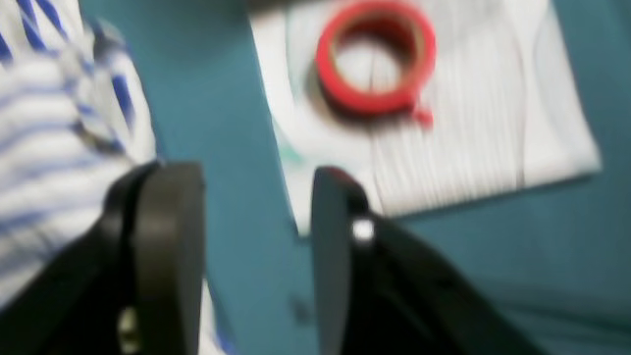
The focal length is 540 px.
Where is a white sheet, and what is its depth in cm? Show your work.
Position in the image: (427, 95)
Edge pixels: (268, 105), (562, 31)
Span in pixels = sqrt((562 - 268)^2 + (105 - 31)^2) = 303 px
Real span ≈ 12.2 cm
Distance from the camera = focal length * real span / span in pixels = 540 * 12.2 / 303 = 21.7 cm
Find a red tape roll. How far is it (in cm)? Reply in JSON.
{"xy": [374, 57], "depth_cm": 22.2}
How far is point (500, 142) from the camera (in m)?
0.215
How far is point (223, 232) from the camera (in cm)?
22.6
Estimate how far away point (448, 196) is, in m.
0.215
